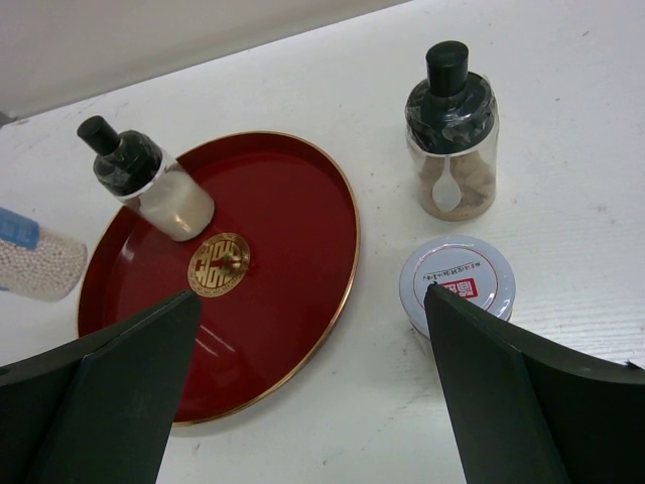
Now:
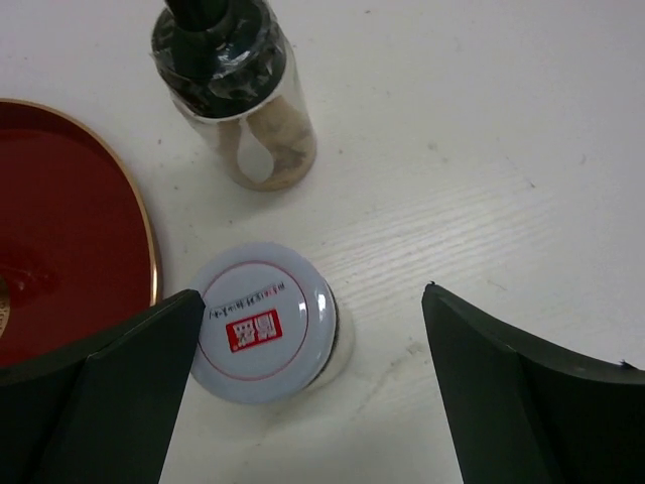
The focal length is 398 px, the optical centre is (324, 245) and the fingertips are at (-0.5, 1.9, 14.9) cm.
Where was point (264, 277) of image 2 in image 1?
[465, 257]
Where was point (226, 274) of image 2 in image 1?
[435, 253]
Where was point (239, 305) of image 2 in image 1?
[445, 273]
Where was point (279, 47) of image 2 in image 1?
[493, 113]
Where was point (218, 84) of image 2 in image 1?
[448, 130]
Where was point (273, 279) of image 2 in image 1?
[472, 259]
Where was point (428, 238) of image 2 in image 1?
[585, 280]
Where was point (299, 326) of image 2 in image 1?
[490, 291]
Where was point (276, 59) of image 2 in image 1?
[489, 120]
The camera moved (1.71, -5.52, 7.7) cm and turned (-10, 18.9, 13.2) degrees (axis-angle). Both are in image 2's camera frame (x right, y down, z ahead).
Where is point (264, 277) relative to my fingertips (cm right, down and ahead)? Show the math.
Match in image 1: (465, 257)
Lens distortion: small
With the camera's turn undone = (465, 257) rotated by (10, -18.9, -13.2) degrees = (321, 172)
Shift in y = 172 - 277 = -105 px
Pixels from centre = 172 - 245 = -73 px
Depth = (focal length * move down - pixels from centre * move ahead) / shift = (398 * (-5.52) - (-73) * 7.7) / (-105) = (-2196.96 - (-562.1)) / (-105) = -1634.86 / (-105) = 15.6 cm
Right of the camera = (x - centre x) * depth / focal length = (264 - 324) * 15.6 / 398 = -2.4 cm
Down from the camera = (y - centre y) * depth / focal length = (277 - 245) * 15.6 / 398 = 1.3 cm
Offset = (right, down, depth) - fingertips = (-2.4, 1.3, 15.6) - (-0.5, 1.9, 14.9) = (-1.9, -0.6, 0.7) cm
If I closed now, would that point be between the fingertips? maybe
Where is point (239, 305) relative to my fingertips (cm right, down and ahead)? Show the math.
Match in image 1: (445, 273)
Lens distortion: small
With the camera's turn undone = (445, 273) rotated by (10, -18.9, -13.2) degrees = (306, 191)
Shift in y = 191 - 305 = -114 px
Pixels from centre = 191 - 245 = -54 px
Depth = (focal length * move down - pixels from centre * move ahead) / shift = (398 * (-5.52) - (-54) * 7.7) / (-114) = (-2196.96 - (-415.8)) / (-114) = -1781.16 / (-114) = 15.6 cm
Right of the camera = (x - centre x) * depth / focal length = (239 - 324) * 15.6 / 398 = -3.3 cm
Down from the camera = (y - centre y) * depth / focal length = (305 - 245) * 15.6 / 398 = 2.4 cm
Offset = (right, down, depth) - fingertips = (-3.3, 2.4, 15.6) - (-0.5, 1.9, 14.9) = (-2.8, 0.5, 0.7) cm
If I closed now, would that point be between the fingertips? maybe
